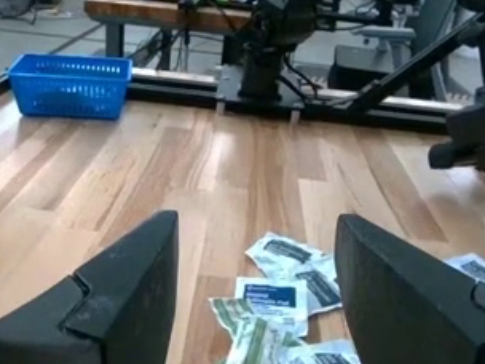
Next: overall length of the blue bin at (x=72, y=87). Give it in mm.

Roughly 141 millimetres at its longest.

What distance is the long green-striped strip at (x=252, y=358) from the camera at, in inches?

Maybe 12.3 inches.

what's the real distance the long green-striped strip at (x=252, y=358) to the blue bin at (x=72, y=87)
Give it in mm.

My estimate is 455 millimetres.

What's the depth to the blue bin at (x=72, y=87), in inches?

That's 25.9 inches.

